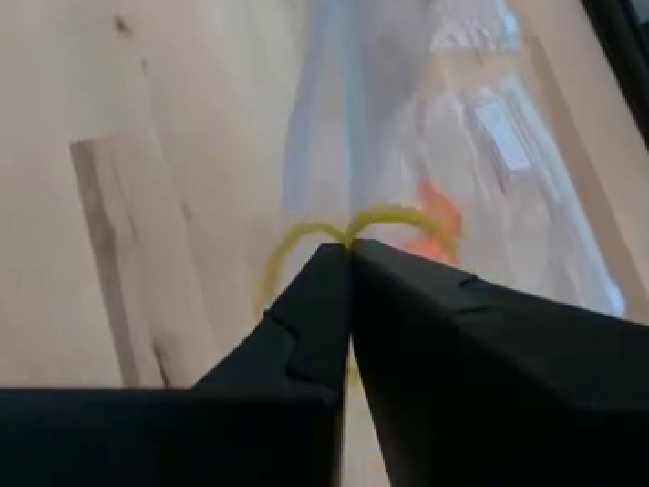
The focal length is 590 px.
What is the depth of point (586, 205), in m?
0.363
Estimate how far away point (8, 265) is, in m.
0.257
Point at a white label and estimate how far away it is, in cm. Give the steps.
Pixel: (493, 112)
Opposite edges: (488, 103), (519, 171)
Apparent span = √((519 - 488)² + (171 - 103)²) = 75 px
Actual span ≈ 4.5 cm
Depth = focal length × actual span / apparent span = 590 × 4.5 / 75 = 35.4 cm
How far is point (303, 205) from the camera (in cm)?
30.1
